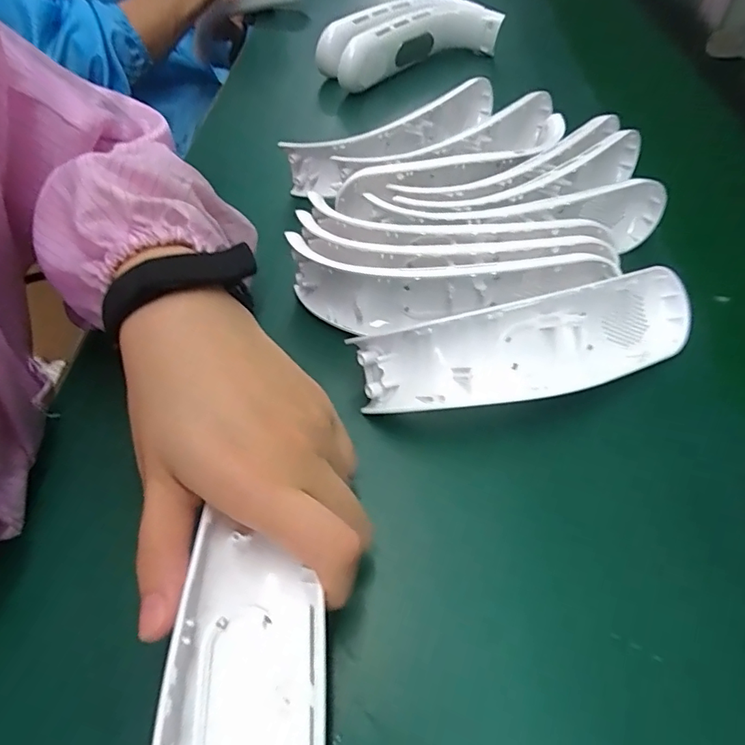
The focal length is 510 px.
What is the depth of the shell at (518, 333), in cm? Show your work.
Edge pixels: (365, 389), (690, 311)
True size ~ 18.4 cm
Size in pixels = sqrt((690 - 365)**2 + (389 - 311)**2) = 334 px
Depth = focal length * true size / size in pixels = 510 * 18.4 / 334 = 28.1 cm
